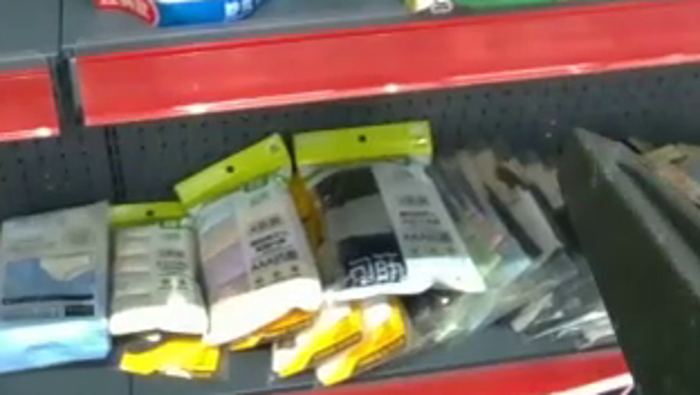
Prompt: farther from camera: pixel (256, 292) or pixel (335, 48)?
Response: pixel (256, 292)

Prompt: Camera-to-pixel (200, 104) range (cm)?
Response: 41.0

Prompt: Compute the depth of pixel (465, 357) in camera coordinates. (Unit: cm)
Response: 78.4

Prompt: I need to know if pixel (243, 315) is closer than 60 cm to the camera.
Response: no

